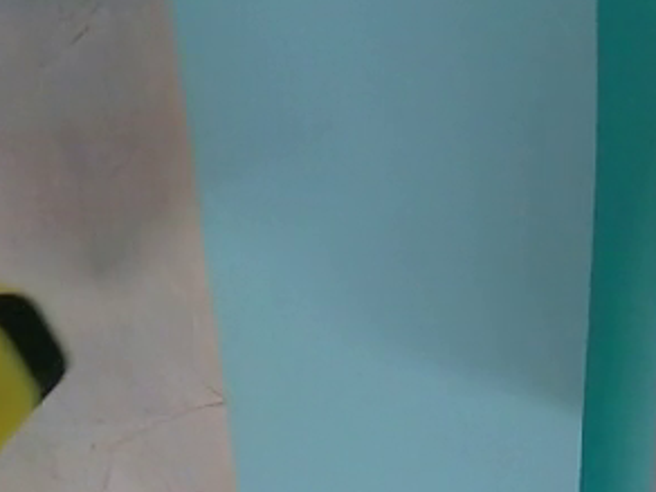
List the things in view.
Pale blue flat panel, green strip, scuffed light surface, yellow and black part
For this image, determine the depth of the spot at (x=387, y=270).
5.4 inches
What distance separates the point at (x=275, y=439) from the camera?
6.8 inches
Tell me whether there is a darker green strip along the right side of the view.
Yes
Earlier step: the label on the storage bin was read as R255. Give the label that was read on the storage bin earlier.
R255
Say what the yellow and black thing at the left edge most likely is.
Probably a gripper finger
